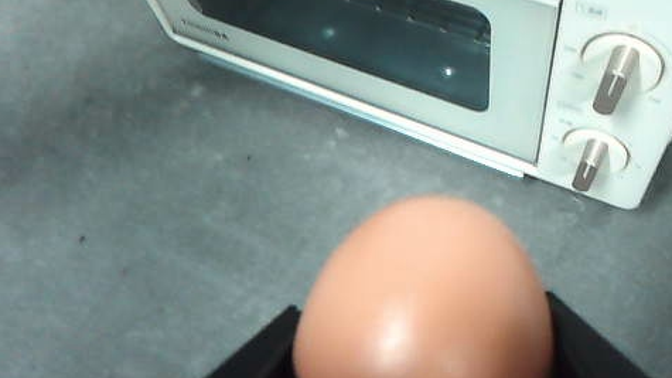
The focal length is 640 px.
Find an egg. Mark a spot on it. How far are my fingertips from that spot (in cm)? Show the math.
Where the fingertips would meet: at (422, 319), depth ≈ 12.3 cm
Egg: at (423, 346), depth ≈ 8.3 cm
Forward = object depth - fingertip depth = 8.3 - 12.3 = -4.0 cm
Right of the fingertips ≈ 0.0 cm
Down from the fingertips ≈ -0.6 cm
Total distance = √(forward² + right² + down²) = √((-4.0)² + 0.0² + (-0.6)²) = 4.0 cm
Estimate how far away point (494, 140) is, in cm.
40.1
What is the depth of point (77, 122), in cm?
48.8
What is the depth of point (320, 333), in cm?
9.1
